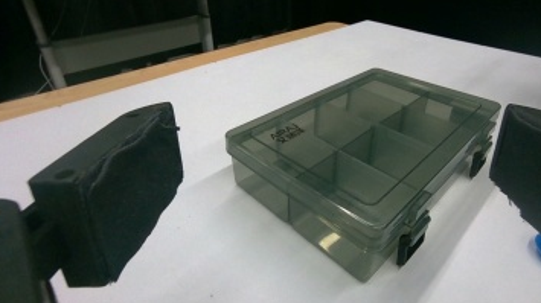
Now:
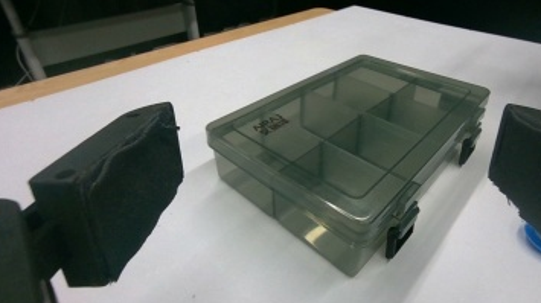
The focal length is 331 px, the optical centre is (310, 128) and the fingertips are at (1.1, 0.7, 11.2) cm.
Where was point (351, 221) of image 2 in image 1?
[364, 227]
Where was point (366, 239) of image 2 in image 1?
[378, 245]
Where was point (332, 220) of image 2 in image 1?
[346, 225]
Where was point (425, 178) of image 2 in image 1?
[436, 188]
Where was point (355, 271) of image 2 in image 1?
[367, 277]
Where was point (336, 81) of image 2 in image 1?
[349, 93]
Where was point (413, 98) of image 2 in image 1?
[425, 111]
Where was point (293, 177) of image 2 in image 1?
[308, 183]
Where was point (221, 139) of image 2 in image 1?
[239, 146]
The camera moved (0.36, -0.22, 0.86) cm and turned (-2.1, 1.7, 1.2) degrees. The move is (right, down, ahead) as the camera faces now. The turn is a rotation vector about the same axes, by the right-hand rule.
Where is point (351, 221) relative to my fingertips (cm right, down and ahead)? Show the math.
Match in image 1: (364, 227)
Lens distortion: small
With the camera's turn undone = (364, 227) rotated by (2.1, -1.7, -1.2) degrees = (355, 212)
Shift in y = 212 - 221 = -9 px, too small to triangulate
Estimated depth ≈ 16.0 cm
Right of the camera = (x - centre x) × depth / focal length = (351 - 310) × 16.0 / 331 = 2.0 cm
Down from the camera = (y - centre y) × depth / focal length = (221 - 128) × 16.0 / 331 = 4.5 cm
Offset = (right, down, depth) - fingertips = (2.0, 4.5, 16.0) - (1.1, 0.7, 11.2) = (0.9, 3.8, 4.8) cm
Is that point where the fingertips would close? no
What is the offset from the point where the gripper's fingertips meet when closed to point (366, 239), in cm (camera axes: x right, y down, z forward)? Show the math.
Match in image 1: (378, 245)
Lens distortion: small
With the camera's turn undone = (378, 245) rotated by (2.1, -1.7, -1.2) degrees = (369, 230)
Shift in y = 230 - 239 = -9 px, too small to triangulate
Estimated depth ≈ 16.1 cm
Right of the camera = (x - centre x) × depth / focal length = (366 - 310) × 16.1 / 331 = 2.7 cm
Down from the camera = (y - centre y) × depth / focal length = (239 - 128) × 16.1 / 331 = 5.4 cm
Offset = (right, down, depth) - fingertips = (2.7, 5.4, 16.1) - (1.1, 0.7, 11.2) = (1.6, 4.7, 4.9) cm
Is that point where the fingertips would close? no
